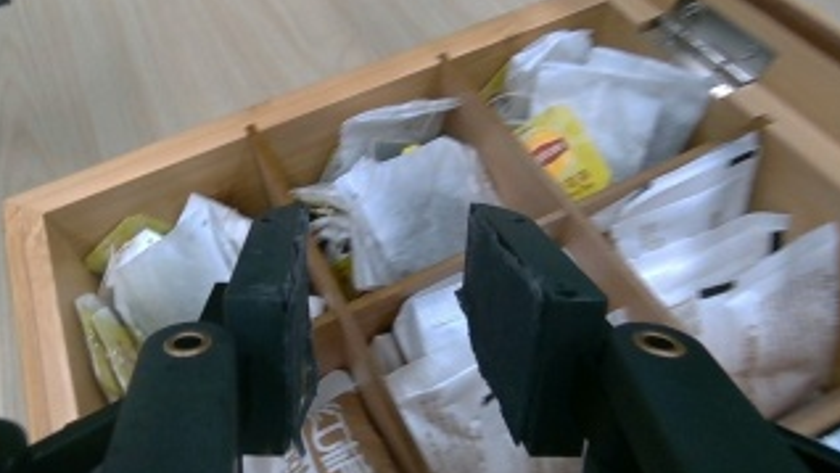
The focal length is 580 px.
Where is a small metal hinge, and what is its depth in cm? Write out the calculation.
Position in the image: (706, 40)
Endpoints: (671, 9), (753, 80)
Size in pixels = sqrt((753 - 671)^2 + (80 - 9)^2) = 108 px
True size: about 3.7 cm
Distance from the camera = focal length * true size / size in pixels = 580 * 3.7 / 108 = 19.9 cm
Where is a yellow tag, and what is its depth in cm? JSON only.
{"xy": [553, 138], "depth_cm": 18.5}
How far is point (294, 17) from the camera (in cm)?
33.3
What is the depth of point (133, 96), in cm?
30.6
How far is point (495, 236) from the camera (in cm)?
9.0
